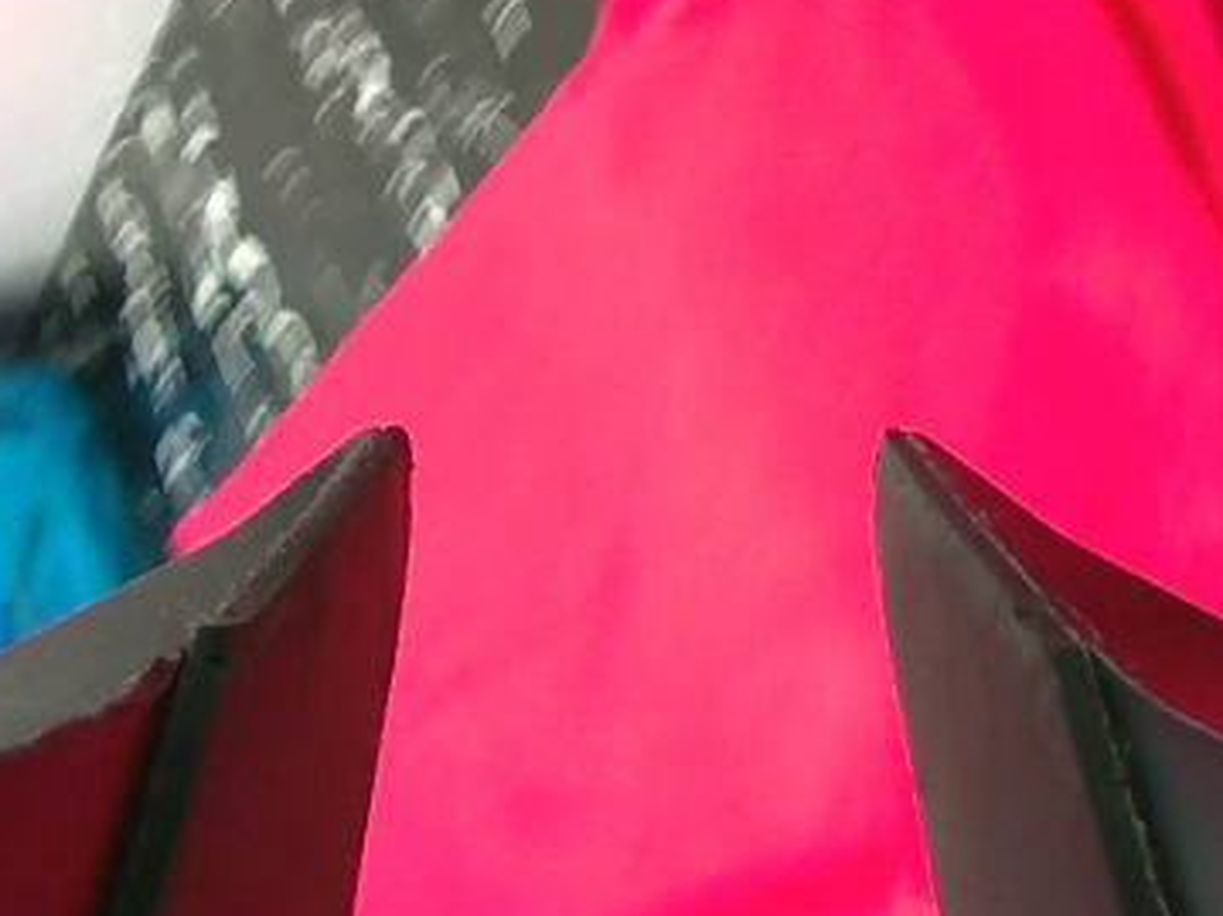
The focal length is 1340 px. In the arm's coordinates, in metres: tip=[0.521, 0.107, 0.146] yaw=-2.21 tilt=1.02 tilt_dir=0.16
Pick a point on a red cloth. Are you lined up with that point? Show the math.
Red cloth: at (1159, 69)
Spot straight below the gripper: (1207, 288)
Error right in the picture ≈ -0.013 m
Error up in the picture ≈ 0.036 m
Picture right, in the arm's axes = (cos(yaw), sin(yaw)) = (cos(-2.21), sin(-2.21)) = (-0.597, -0.803)
Picture up, in the arm's axes = (-sin(yaw), cos(yaw)) = (0.803, -0.597)
Move = error right * picture right + error up * picture up = -0.013 * (-0.597, -0.803) + 0.036 * (0.803, -0.597) = (0.037, -0.011) m
Goal = tip + move = (0.521, 0.107) + (0.037, -0.011) = (0.558, 0.096) m
Distance to move = sqrt(0.037^2 + (-0.011)^2) = 0.039 m
Lined up (within 0.02 m)? 0.039 >= 0.02, so no
